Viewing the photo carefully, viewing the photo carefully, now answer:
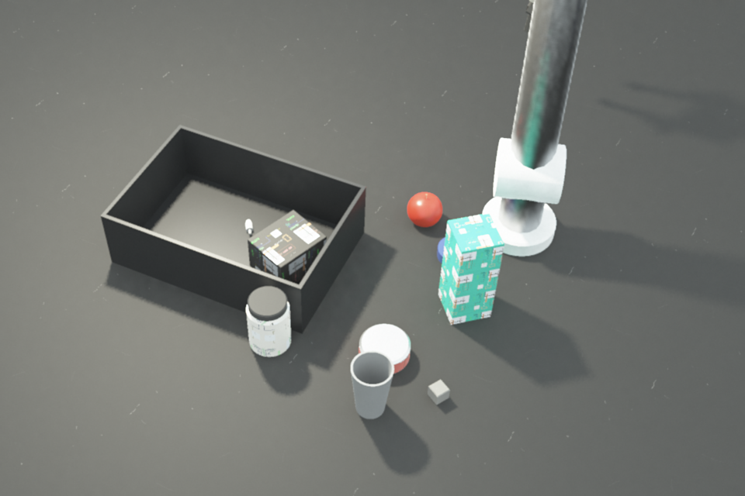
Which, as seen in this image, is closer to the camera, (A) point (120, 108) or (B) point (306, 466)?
(B) point (306, 466)

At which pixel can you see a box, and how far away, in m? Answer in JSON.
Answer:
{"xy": [286, 247], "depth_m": 1.755}

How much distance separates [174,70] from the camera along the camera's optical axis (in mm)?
2184

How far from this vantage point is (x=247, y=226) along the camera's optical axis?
73.43 inches

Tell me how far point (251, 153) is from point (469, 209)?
0.427 m

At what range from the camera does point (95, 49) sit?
2.223m

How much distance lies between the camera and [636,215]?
1.937m

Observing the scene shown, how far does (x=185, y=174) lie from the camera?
196.6cm

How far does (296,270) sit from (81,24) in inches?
35.99

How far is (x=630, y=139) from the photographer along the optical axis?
6.837 ft

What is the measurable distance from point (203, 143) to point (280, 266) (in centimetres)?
32.1

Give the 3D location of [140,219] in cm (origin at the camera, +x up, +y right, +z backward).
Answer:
(5.2, -42.4, -185.1)

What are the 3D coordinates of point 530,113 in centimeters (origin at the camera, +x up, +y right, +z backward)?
(22.2, 26.0, -167.0)

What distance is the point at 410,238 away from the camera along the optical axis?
187.9 cm

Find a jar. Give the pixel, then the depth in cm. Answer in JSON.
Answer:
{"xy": [268, 321], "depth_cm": 161.6}

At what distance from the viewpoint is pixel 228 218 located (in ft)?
6.210

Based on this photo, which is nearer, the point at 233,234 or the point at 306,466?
the point at 306,466

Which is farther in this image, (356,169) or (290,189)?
(356,169)

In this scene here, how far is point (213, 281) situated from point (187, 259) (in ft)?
0.191
